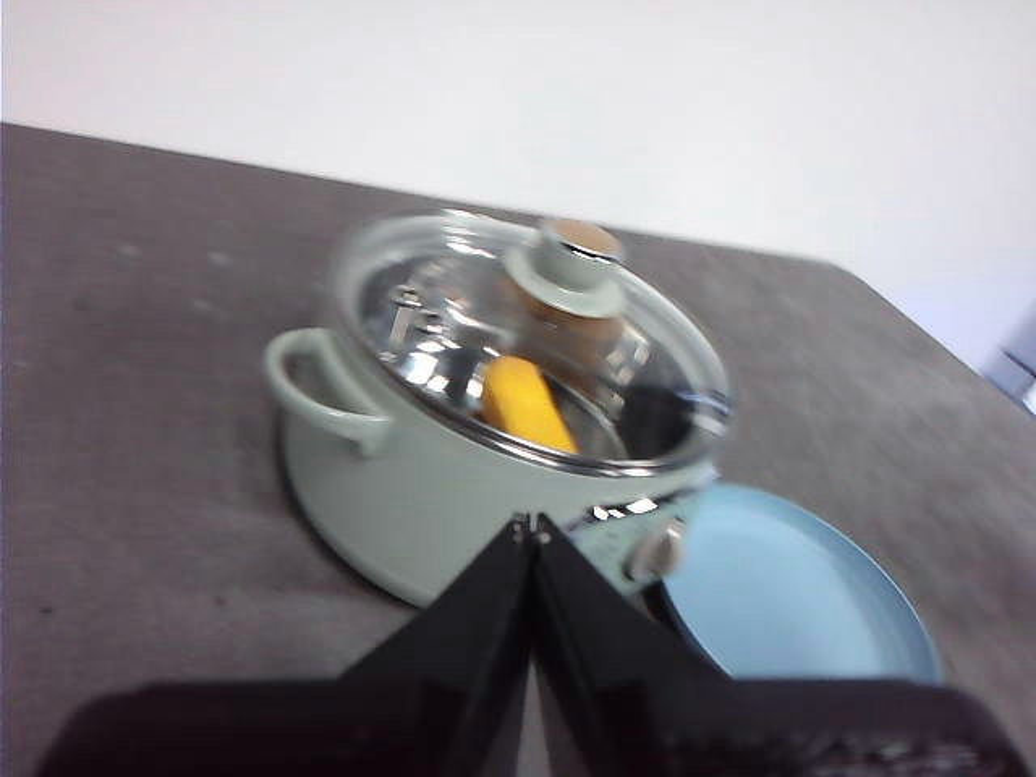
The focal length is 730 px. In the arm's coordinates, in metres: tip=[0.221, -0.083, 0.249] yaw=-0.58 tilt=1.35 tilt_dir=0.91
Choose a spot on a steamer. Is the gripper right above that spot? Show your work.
Steamer: pixel (437, 471)
Spot straight below the gripper: below the image
Error right in the image ≈ 0.000 m
Error up in the image ≈ 0.159 m
Image right, in the arm's axes = (cos(yaw), sin(yaw)) = (cos(-0.58), sin(-0.58)) = (0.836, -0.548)
Image up, in the arm's axes = (-sin(yaw), cos(yaw)) = (0.548, 0.836)
Move = error right × image right + error up × image up = 0.000 × (0.836, -0.548) + 0.159 × (0.548, 0.836) = (0.087, 0.133) m
Goal = tip + move = (0.221, -0.083) + (0.087, 0.133) = (0.308, 0.050) m
Length of the move = √(0.087² + 0.133²) = 0.159 m
Lined up (within 0.02 m)? 0.159 ≥ 0.02, so no
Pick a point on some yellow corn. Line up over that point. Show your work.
Yellow corn: pixel (528, 402)
Spot straight below the gripper: below the image
Error right in the image ≈ 0.054 m
Error up in the image ≈ 0.278 m
Image right, in the arm's axes = (cos(yaw), sin(yaw)) = (cos(-0.58), sin(-0.58)) = (0.836, -0.548)
Image up, in the arm's axes = (-sin(yaw), cos(yaw)) = (0.548, 0.836)
Move = error right × image right + error up × image up = 0.054 × (0.836, -0.548) + 0.278 × (0.548, 0.836) = (0.197, 0.203) m
Goal = tip + move = (0.221, -0.083) + (0.197, 0.203) = (0.418, 0.120) m
Length of the move = √(0.197² + 0.203²) = 0.283 m
Lined up before the move (within 0.02 m)? 0.283 ≥ 0.02, so no
